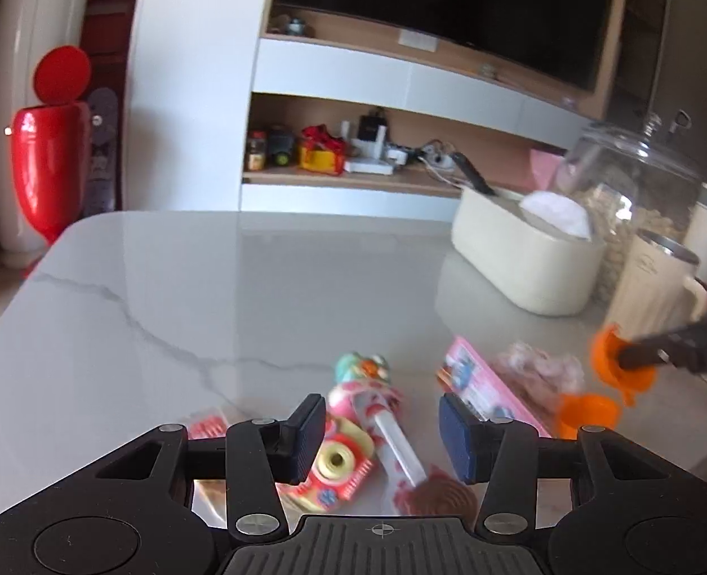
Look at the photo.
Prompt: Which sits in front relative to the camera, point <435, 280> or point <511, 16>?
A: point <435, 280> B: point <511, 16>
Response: A

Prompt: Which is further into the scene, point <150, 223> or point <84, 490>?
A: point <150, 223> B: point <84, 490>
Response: A

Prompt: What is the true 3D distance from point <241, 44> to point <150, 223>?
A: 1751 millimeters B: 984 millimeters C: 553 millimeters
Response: B

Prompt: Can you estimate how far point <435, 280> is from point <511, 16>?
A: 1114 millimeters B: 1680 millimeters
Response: B

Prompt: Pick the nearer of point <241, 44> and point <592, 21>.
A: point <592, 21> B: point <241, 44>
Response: B

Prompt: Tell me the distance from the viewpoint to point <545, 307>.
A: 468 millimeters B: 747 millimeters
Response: A

